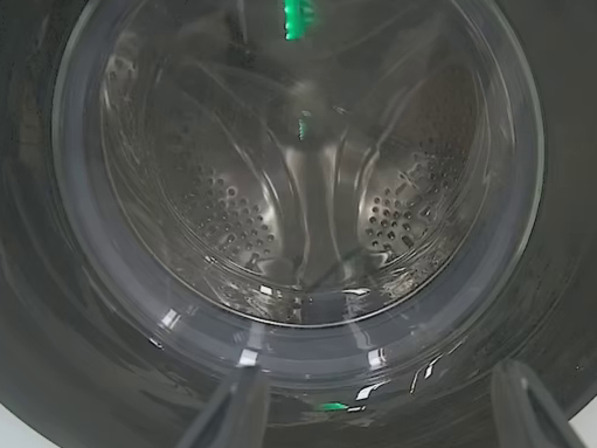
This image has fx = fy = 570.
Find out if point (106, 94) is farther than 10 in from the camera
yep

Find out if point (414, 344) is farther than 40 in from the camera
nope

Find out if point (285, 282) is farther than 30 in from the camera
nope

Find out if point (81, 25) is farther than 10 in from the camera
yep

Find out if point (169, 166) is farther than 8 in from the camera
yep

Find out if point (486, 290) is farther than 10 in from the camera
yep

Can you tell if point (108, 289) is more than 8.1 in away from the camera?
yep

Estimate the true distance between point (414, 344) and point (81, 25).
~12 in

